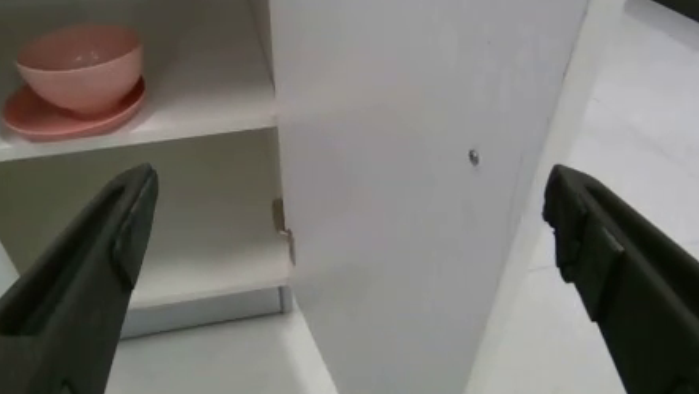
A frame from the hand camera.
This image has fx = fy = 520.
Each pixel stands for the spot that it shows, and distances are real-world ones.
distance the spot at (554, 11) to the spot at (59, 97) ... 55.2 cm
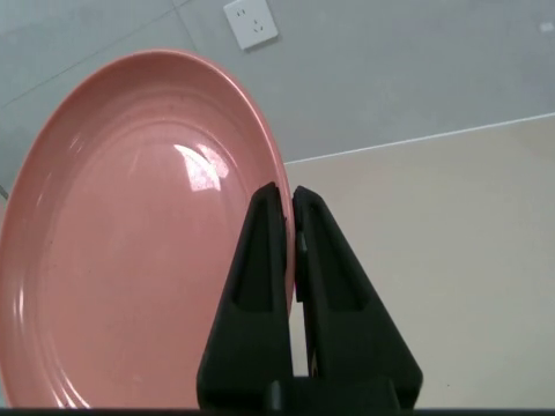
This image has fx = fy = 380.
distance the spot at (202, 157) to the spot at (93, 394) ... 11.2 cm
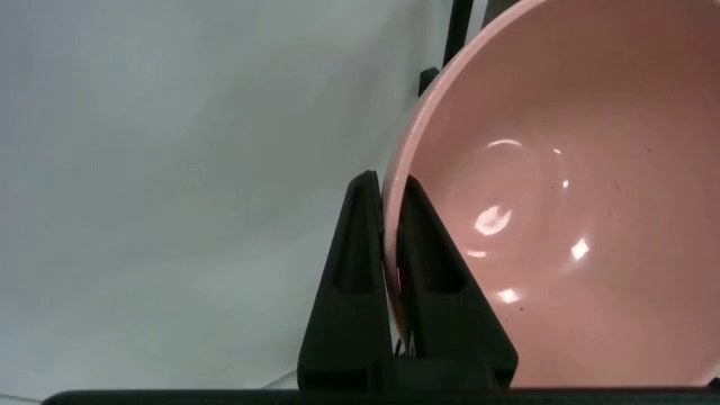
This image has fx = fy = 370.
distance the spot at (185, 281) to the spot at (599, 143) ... 27.2 cm
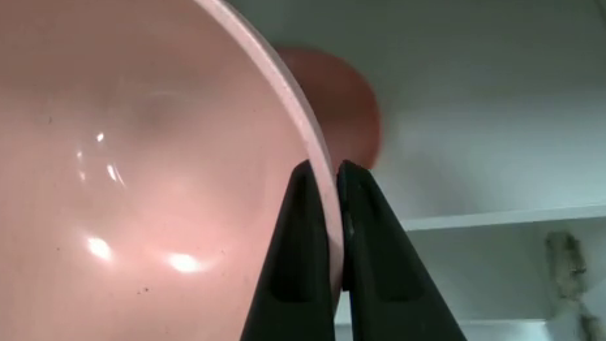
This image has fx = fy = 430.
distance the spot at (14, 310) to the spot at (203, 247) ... 6.9 cm
